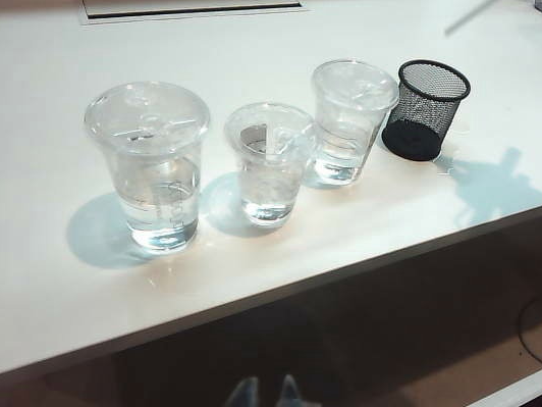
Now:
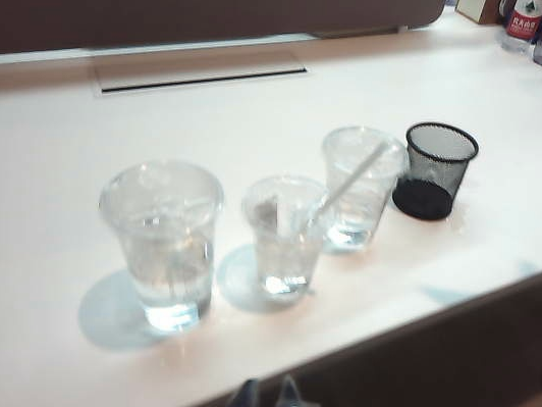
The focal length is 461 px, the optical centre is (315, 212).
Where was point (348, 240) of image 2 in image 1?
[335, 175]
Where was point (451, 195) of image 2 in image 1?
[441, 136]
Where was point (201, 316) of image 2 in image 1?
[187, 239]
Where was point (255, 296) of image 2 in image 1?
[239, 222]
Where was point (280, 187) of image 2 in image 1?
[265, 113]
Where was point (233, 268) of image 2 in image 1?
[221, 197]
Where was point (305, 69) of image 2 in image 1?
[299, 4]
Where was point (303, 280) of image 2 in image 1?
[287, 207]
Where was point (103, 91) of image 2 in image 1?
[89, 17]
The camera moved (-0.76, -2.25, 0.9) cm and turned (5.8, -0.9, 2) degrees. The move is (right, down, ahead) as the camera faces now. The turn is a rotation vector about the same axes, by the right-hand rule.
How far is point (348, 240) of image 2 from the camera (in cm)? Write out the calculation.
Same point in image 1: (335, 175)
Lens distortion: small
With the camera's turn undone = (335, 175) rotated by (-5.8, 0.9, -2) degrees = (342, 221)
Parallax in y = 221 - 240 = -19 px
Pixels from centre = 221 - 212 = 9 px
Depth = (focal length * move down - pixels from centre * move ahead) / parallax = (461 * (-2.25) - 9 * 0.9) / (-19) = (-1037.25 - 8.1) / (-19) = -1045.35 / (-19) = 55.0 cm
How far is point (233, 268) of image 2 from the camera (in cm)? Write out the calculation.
Same point in image 1: (221, 197)
Lens distortion: small
With the camera's turn undone = (221, 197) rotated by (-5.8, 0.9, -2) degrees = (229, 247)
Parallax in y = 247 - 268 = -21 px
Pixels from centre = 247 - 212 = 35 px
Depth = (focal length * move down - pixels from centre * move ahead) / parallax = (461 * (-2.25) - 35 * 0.9) / (-21) = (-1037.25 - 31.5) / (-21) = -1068.75 / (-21) = 50.9 cm
